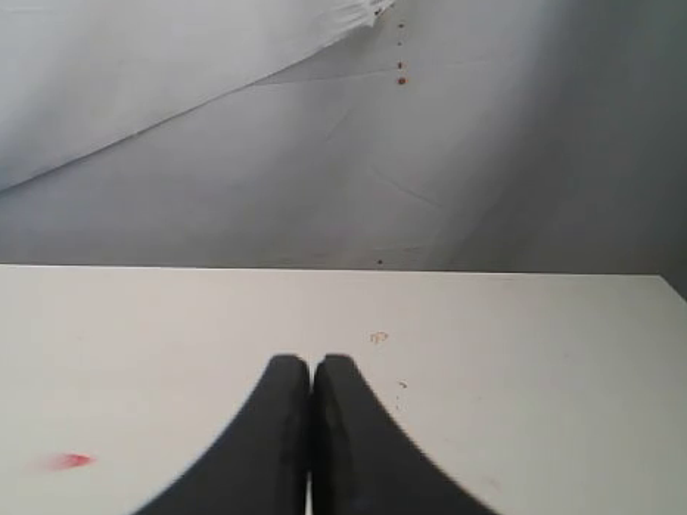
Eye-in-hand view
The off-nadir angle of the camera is 66 deg.
